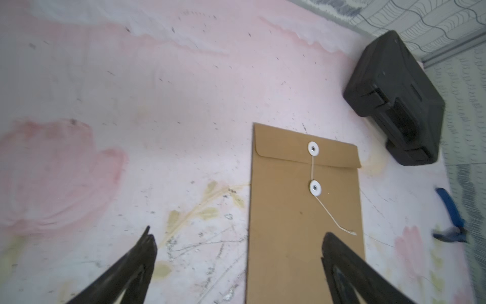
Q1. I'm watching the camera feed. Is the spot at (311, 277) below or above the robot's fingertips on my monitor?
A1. below

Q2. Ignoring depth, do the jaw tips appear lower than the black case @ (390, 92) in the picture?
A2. yes

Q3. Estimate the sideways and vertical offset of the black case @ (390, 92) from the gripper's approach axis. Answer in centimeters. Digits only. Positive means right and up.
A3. [+29, +3]

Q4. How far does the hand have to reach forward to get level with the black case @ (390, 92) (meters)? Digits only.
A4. 0.27

